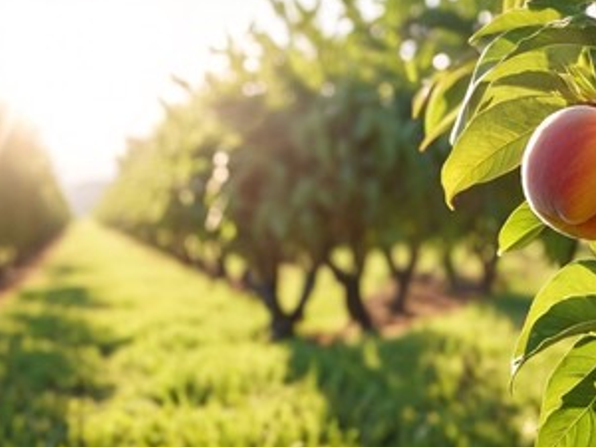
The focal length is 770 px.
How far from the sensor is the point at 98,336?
897 cm

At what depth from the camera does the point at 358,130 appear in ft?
21.4

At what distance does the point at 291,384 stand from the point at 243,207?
2518mm

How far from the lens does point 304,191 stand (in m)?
7.00

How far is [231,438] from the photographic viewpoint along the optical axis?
3.94 m

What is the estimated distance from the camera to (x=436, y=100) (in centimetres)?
151

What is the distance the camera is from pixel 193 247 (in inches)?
1027

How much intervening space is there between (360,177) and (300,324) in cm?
375

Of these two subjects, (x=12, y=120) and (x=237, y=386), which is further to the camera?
(x=12, y=120)

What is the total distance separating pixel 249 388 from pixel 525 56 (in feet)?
15.3

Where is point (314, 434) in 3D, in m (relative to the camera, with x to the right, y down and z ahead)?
(0.08, 1.10, 4.00)

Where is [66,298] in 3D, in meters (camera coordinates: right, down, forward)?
(-4.35, 1.42, 14.16)

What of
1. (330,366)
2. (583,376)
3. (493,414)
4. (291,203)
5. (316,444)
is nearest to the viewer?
(583,376)

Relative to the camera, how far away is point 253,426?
4.20 metres

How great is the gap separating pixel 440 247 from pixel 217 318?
11.3 feet

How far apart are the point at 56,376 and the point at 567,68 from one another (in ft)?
19.4

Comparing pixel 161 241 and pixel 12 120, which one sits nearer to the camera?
pixel 12 120

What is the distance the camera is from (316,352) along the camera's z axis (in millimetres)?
6606

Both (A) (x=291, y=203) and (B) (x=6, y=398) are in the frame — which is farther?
(A) (x=291, y=203)

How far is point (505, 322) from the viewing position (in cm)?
907

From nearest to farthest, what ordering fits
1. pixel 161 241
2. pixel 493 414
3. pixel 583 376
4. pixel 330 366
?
pixel 583 376, pixel 493 414, pixel 330 366, pixel 161 241

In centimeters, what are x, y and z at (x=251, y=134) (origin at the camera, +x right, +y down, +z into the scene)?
(-45, -86, 736)

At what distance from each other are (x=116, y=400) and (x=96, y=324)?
16.1 feet
